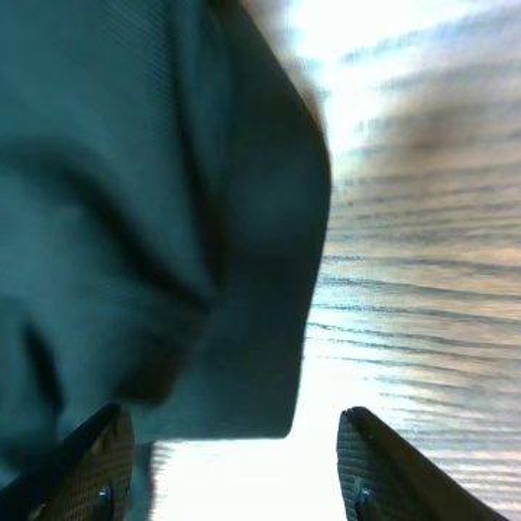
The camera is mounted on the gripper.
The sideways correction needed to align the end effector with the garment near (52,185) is 61 mm left.
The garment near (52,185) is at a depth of 159 mm.
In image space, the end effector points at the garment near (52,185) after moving up.
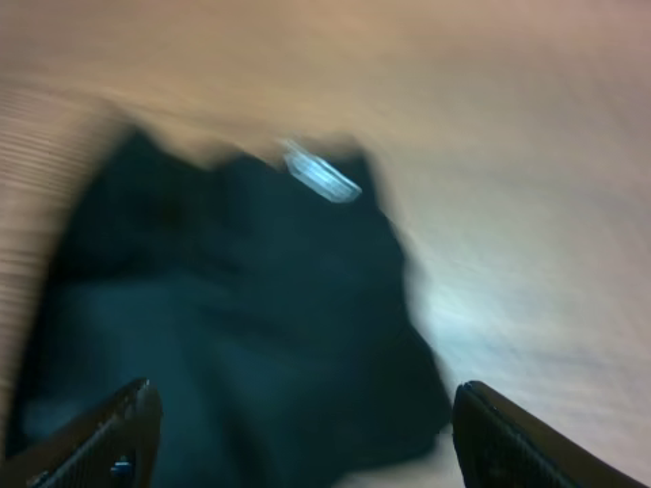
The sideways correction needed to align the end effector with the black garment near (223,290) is 53 mm left.
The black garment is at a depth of 277 mm.
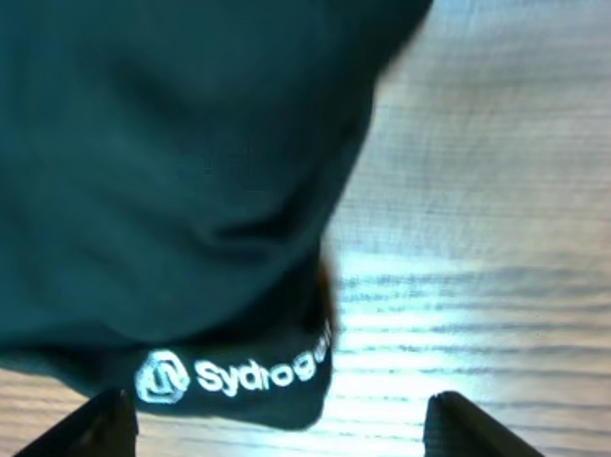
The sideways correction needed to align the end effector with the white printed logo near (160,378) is 39 mm left.
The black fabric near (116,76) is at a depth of 159 mm.
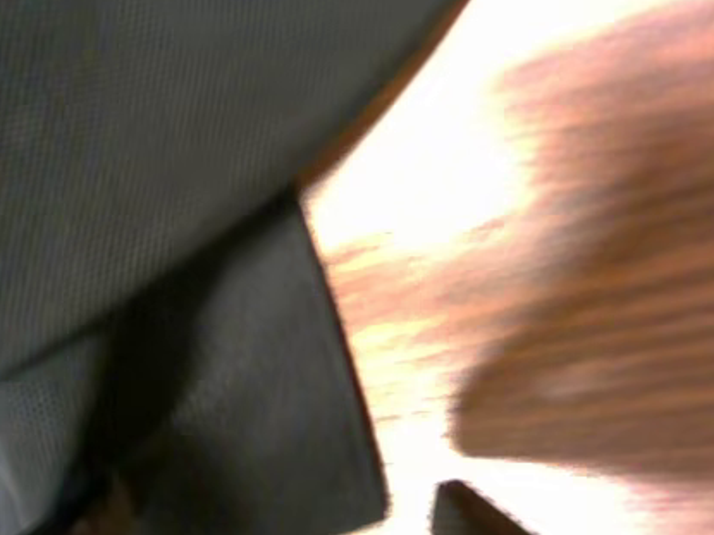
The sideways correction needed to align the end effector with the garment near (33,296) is 44 mm left.
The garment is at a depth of 101 mm.
